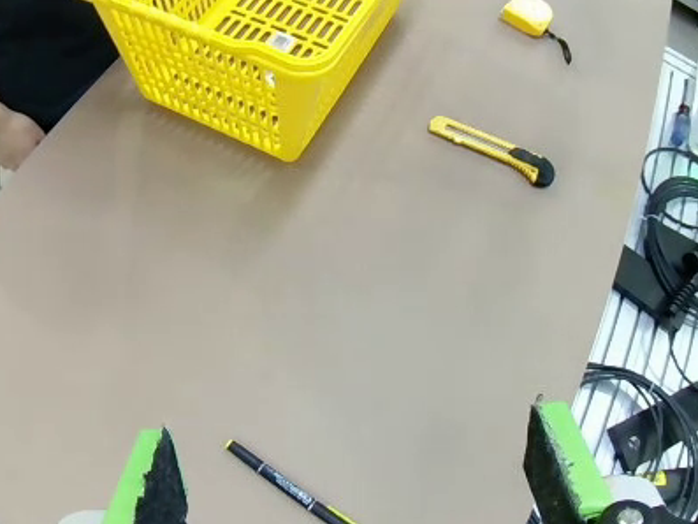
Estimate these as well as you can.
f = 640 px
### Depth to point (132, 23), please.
48.9 centimetres.

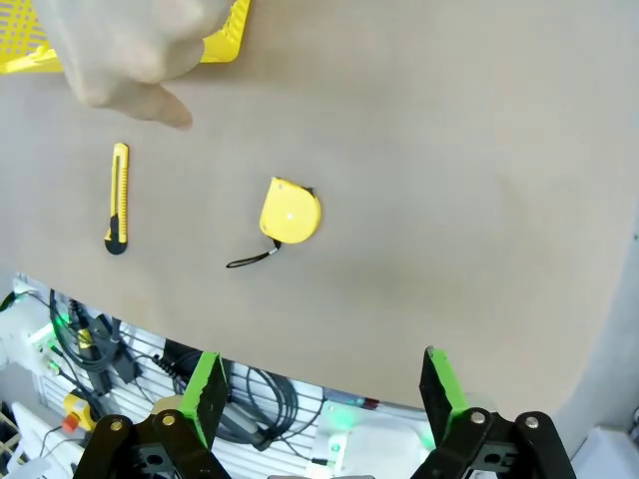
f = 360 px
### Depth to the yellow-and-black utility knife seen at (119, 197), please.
40.7 centimetres.

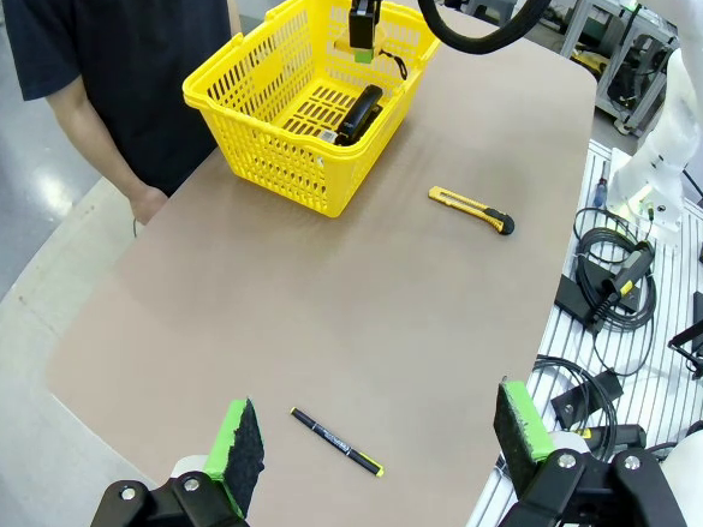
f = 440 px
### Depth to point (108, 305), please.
55.2 centimetres.

